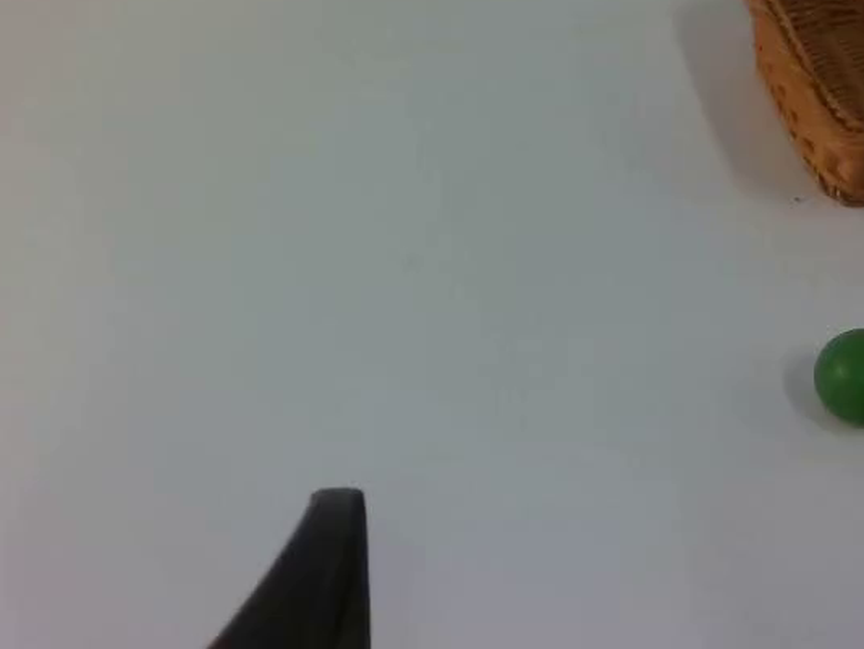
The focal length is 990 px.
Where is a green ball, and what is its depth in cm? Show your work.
Position in the image: (859, 369)
Opposite edges: (859, 329), (859, 426)
Apparent span = 426 − 329 = 97 px
True span ≈ 4.2 cm
Depth = focal length × true span / apparent span = 990 × 4.2 / 97 = 42.9 cm
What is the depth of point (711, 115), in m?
0.585
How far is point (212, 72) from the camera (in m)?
0.615
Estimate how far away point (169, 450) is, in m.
0.438
